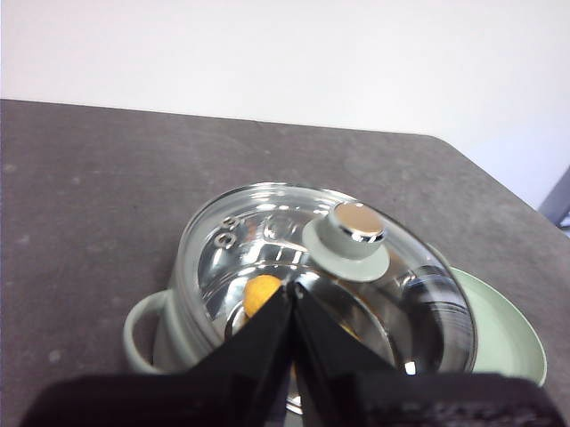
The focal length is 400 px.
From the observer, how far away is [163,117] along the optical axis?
0.746 m

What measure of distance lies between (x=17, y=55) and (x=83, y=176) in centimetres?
24.3

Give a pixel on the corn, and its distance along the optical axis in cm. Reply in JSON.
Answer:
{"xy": [260, 292], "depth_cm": 36.6}

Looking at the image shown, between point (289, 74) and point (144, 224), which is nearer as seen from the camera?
point (144, 224)

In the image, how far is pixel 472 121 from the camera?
1.173 metres

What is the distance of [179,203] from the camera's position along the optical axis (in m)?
0.562

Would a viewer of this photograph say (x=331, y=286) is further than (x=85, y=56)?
No

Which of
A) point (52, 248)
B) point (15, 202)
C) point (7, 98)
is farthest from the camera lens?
point (7, 98)

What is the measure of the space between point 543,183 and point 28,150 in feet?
5.560

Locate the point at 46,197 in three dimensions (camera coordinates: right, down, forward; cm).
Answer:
(-29.8, -2.0, 49.5)

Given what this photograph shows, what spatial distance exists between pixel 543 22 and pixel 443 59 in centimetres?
31.2

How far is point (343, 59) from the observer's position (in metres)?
0.872

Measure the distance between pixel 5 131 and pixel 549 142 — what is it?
61.32 inches

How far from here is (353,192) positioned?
28.92 inches

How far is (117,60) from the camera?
68.1 centimetres

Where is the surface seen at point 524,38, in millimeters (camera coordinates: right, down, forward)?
(598, -453, 1044)

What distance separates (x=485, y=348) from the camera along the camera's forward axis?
0.510 m

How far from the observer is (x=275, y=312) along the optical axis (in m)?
0.106
